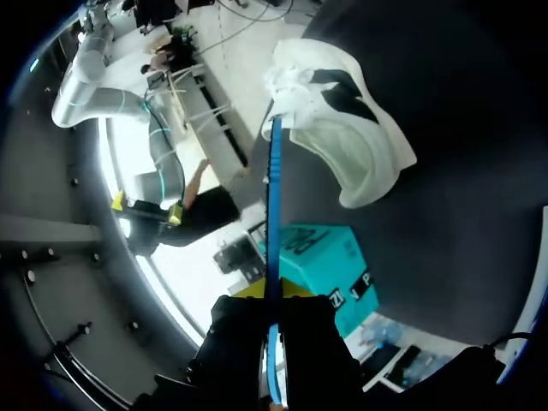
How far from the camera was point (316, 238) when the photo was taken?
444mm

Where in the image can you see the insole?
(271, 206)

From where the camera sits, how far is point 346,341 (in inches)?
89.54

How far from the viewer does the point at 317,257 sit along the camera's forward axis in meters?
0.361

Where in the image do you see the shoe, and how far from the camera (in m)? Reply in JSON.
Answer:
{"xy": [342, 128], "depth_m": 0.173}

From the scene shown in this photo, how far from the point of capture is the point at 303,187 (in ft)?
1.657

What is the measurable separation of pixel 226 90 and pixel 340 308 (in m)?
3.083

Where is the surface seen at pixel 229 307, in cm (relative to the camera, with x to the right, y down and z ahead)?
(-1.9, 4.1, 6.7)

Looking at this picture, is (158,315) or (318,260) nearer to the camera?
(318,260)

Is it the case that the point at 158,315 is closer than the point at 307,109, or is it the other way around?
the point at 307,109

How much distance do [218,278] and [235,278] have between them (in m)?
0.298

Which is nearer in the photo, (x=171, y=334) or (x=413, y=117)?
(x=413, y=117)

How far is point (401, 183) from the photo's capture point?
0.742ft

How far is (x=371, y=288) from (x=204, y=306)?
3.175 m

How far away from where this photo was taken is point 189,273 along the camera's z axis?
2.730 metres

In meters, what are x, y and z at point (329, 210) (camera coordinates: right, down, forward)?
(0.139, 0.000, 0.449)

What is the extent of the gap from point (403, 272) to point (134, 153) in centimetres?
391.0

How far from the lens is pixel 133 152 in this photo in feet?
8.395

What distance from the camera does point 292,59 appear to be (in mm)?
194
